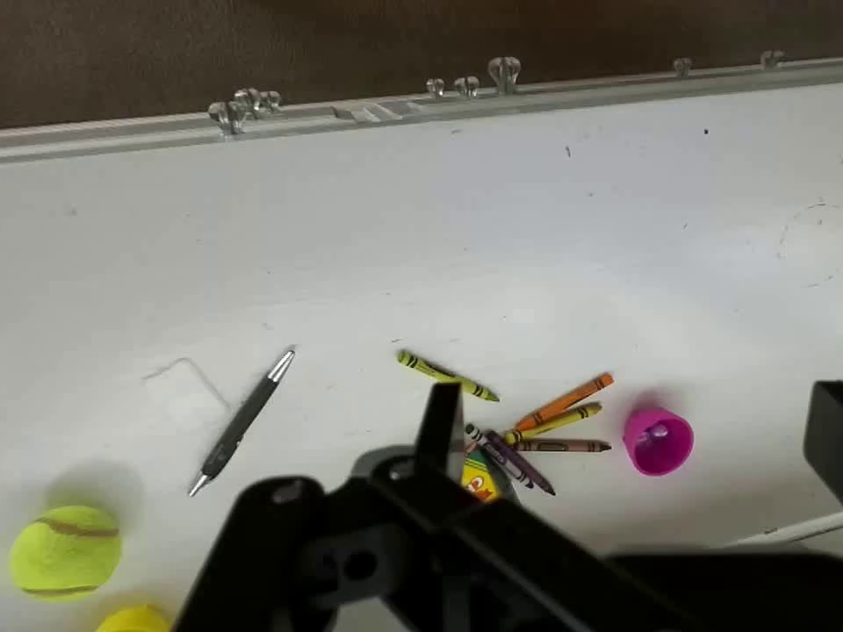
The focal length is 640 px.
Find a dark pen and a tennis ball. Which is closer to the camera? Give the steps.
Dark pen: at (245, 421), depth ~ 47.5 cm
Tennis ball: at (66, 553), depth ~ 42.3 cm
Compare the depths: 42.3 < 47.5
Answer: tennis ball
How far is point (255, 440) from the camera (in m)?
0.49
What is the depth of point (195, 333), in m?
0.45
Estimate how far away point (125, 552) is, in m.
0.49
